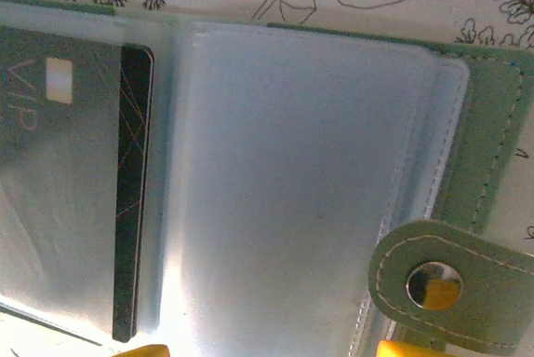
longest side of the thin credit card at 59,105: 8.6 centimeters
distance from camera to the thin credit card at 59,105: 10.2 centimeters
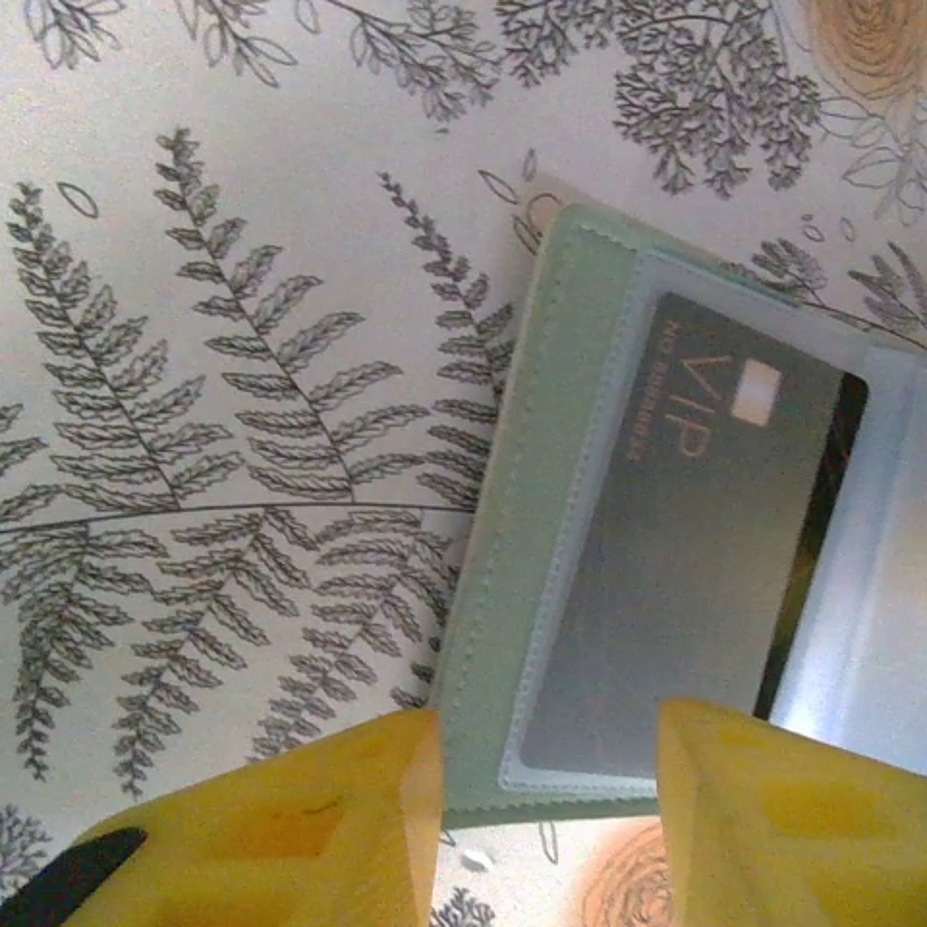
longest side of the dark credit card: 8.8 centimeters
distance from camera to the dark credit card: 14.3 centimeters
